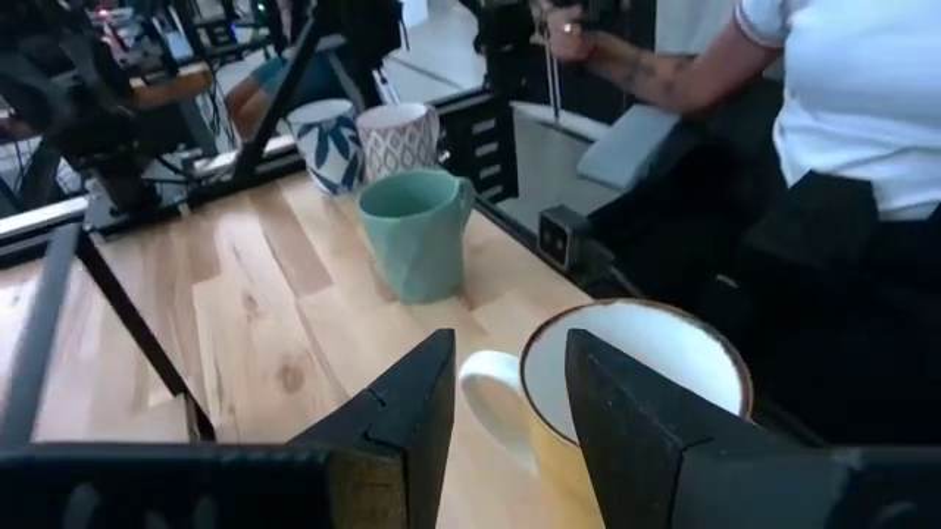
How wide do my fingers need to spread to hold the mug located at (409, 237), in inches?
3.2
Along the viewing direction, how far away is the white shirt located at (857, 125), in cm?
50.8
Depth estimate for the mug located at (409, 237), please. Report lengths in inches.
15.1
